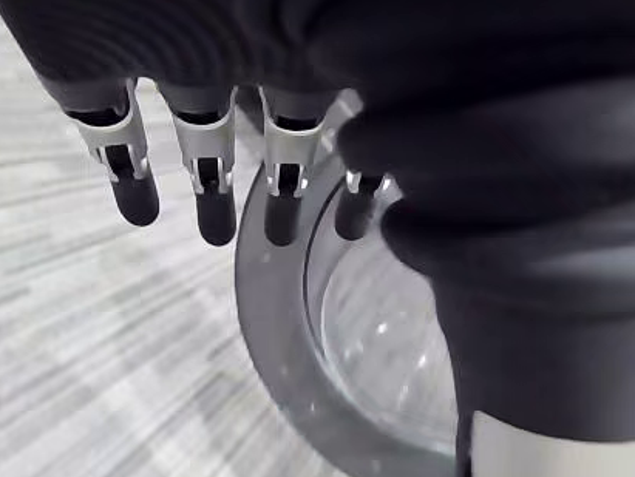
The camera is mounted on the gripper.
- I want to know how far pixel (x=130, y=328) is from the camera.
- around 26.2 inches
- How much extra depth does pixel (x=3, y=340) have over pixel (x=632, y=428)?
- around 18.1 inches
- How far is pixel (x=164, y=247) from me, looking through this camera?
- around 32.3 inches
- Pixel (x=261, y=426) is how far from the camera?
- around 28.1 inches
- What's the camera depth reading for pixel (x=549, y=343)?
- around 2.7 inches
- Let me check the distance from pixel (x=130, y=328) to pixel (x=91, y=436).
- around 6.8 inches
